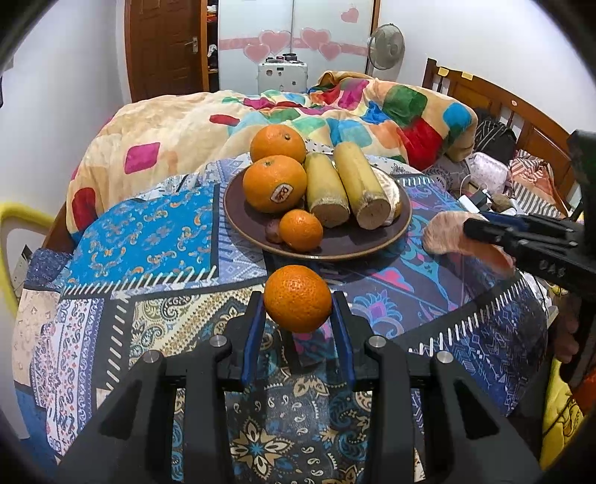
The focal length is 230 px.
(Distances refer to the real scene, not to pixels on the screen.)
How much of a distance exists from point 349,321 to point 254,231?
4.96 inches

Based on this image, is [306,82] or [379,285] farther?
[306,82]

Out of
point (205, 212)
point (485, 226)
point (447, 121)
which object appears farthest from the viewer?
point (447, 121)

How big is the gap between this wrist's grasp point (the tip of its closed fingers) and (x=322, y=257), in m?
0.04

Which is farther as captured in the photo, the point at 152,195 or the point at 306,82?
the point at 306,82

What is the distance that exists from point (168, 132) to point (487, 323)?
67.0 centimetres

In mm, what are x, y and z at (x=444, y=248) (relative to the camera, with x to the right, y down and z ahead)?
(136, 8, 183)

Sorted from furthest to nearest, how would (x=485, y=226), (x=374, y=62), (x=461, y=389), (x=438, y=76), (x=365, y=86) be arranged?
1. (x=374, y=62)
2. (x=438, y=76)
3. (x=365, y=86)
4. (x=485, y=226)
5. (x=461, y=389)

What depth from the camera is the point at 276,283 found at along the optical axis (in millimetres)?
111

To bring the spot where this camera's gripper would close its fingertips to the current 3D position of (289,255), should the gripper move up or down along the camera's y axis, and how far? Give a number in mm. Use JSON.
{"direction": "up", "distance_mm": 24}

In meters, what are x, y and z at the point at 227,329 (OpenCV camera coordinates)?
(-0.030, 0.037, 0.087)

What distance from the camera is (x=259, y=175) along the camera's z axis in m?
0.20

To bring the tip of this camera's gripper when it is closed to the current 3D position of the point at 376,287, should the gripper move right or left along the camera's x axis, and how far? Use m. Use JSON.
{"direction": "right", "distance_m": 0.061}

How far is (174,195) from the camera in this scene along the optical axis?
245 millimetres

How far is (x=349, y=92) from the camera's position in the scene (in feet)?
2.51

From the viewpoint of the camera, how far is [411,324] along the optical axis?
5.78 inches

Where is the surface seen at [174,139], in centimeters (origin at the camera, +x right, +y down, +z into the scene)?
(-28.2, -22.8, 42.9)

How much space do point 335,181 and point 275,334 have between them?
0.14m

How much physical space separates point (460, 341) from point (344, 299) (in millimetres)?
118

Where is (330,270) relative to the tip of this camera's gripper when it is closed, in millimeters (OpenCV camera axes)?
(26, -10, 53)

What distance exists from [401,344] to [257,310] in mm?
105

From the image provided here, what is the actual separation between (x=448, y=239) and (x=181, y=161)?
47.3 cm

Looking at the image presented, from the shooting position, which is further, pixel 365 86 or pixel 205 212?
pixel 365 86

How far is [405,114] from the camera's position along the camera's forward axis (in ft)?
1.92

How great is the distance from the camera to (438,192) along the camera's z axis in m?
0.28

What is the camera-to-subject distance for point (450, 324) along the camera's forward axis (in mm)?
145

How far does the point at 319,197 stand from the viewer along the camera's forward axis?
19.2 cm
